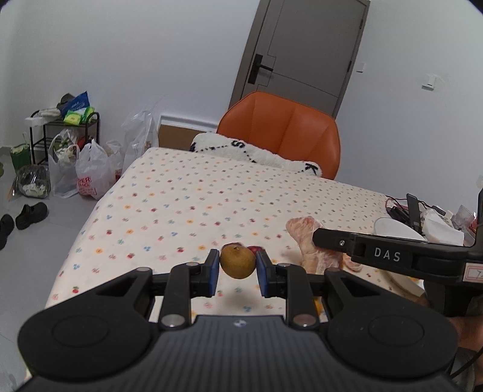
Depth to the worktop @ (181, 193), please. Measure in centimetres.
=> It's about 34 cm away.
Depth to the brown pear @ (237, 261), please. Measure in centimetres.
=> It's about 15 cm away.
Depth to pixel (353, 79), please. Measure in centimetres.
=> It's about 144 cm away.
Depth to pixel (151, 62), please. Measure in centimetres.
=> It's about 129 cm away.
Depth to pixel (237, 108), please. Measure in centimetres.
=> It's about 81 cm away.
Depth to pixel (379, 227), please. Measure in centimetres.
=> It's about 35 cm away.
